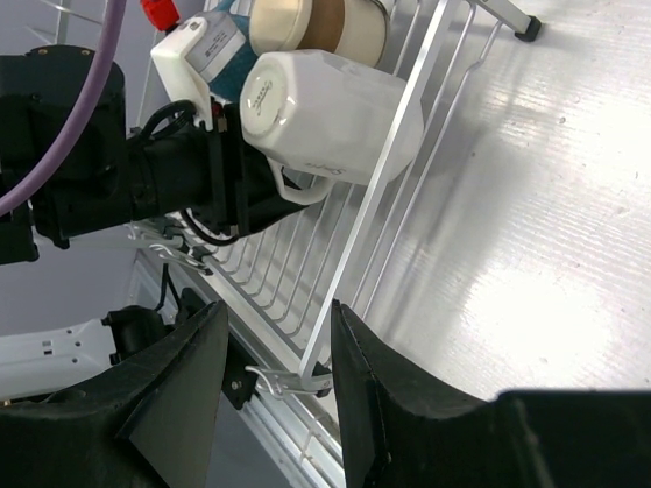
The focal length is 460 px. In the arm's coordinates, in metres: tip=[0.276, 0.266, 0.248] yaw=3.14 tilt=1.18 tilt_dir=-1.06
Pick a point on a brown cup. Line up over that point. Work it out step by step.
Brown cup: pixel (319, 14)
Going straight down, the gripper lands at: (562, 297)
Error right in the picture: about -0.101 m
Error up in the picture: about 0.193 m
Picture right, in the arm's axes = (cos(yaw), sin(yaw)) = (cos(3.14), sin(3.14)) = (-1.000, 0.002)
Picture up, in the arm's axes = (-sin(yaw), cos(yaw)) = (-0.002, -1.000)
Move = error right * picture right + error up * picture up = -0.101 * (-1.000, 0.002) + 0.193 * (-0.002, -1.000) = (0.101, -0.193) m
New position = tip + move = (0.276, 0.266) + (0.101, -0.193) = (0.377, 0.073) m
Distance to move = sqrt(0.101^2 + (-0.193)^2) = 0.218 m
Lined up to begin with (within 0.02 m)? 0.218 >= 0.02, so no
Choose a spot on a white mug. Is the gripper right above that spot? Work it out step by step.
White mug: pixel (331, 113)
Going straight down, the gripper lands at: (562, 297)
Error right in the picture: about -0.073 m
Error up in the picture: about 0.111 m
Picture right, in the arm's axes = (cos(yaw), sin(yaw)) = (cos(3.14), sin(3.14)) = (-1.000, 0.002)
Picture up, in the arm's axes = (-sin(yaw), cos(yaw)) = (-0.002, -1.000)
Move = error right * picture right + error up * picture up = -0.073 * (-1.000, 0.002) + 0.111 * (-0.002, -1.000) = (0.073, -0.111) m
New position = tip + move = (0.276, 0.266) + (0.073, -0.111) = (0.349, 0.155) m
Distance to move = sqrt(0.073^2 + (-0.111)^2) = 0.133 m
Lined up (within 0.02 m)? 0.133 >= 0.02, so no
